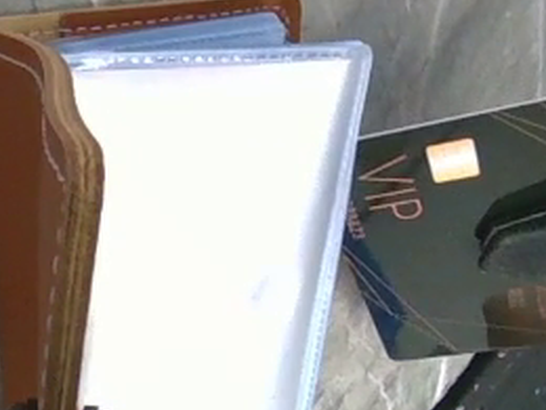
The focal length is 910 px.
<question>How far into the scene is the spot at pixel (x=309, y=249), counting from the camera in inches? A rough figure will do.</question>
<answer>about 7 in</answer>
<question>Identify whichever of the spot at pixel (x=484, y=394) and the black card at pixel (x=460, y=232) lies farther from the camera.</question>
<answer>the spot at pixel (x=484, y=394)</answer>
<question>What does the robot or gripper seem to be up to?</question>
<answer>It seems to be handling a card beside an open card holder, perhaps putting it in or taking it out.</answer>
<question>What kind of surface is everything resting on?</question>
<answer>A grey, stone-like surface.</answer>
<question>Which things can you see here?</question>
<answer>A brown holder with stitched edges and clear plastic sleeves, a dark card with a chip, and some black parts at the right edge.</answer>
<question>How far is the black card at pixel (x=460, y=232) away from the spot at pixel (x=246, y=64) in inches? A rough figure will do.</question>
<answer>about 3 in</answer>
